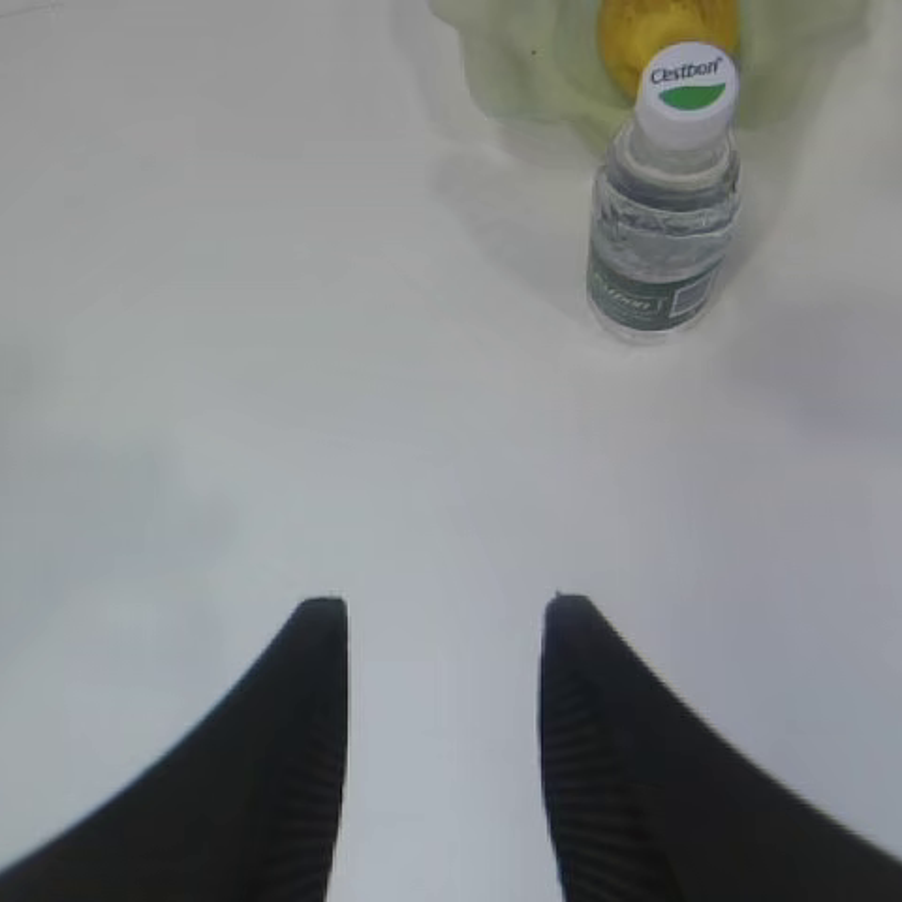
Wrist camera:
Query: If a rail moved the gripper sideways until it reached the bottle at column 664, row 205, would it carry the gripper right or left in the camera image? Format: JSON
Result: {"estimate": "right"}
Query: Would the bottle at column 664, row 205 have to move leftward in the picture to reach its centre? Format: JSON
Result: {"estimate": "yes"}
